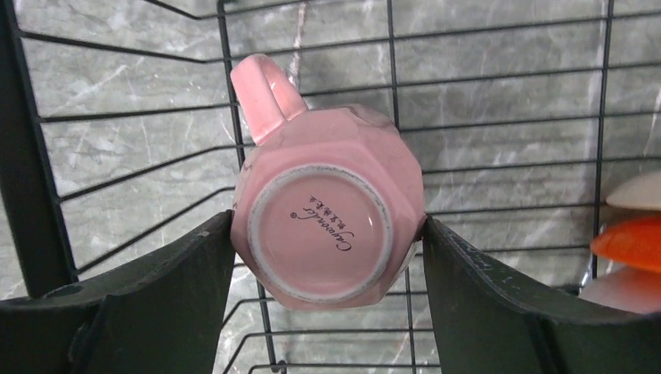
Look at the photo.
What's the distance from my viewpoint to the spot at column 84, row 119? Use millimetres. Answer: 277
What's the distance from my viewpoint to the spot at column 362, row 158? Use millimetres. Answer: 124
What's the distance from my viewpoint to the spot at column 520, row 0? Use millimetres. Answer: 219
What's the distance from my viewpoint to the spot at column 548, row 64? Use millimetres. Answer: 225
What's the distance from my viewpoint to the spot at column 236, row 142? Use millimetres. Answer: 267
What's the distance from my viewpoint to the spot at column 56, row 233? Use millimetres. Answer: 135
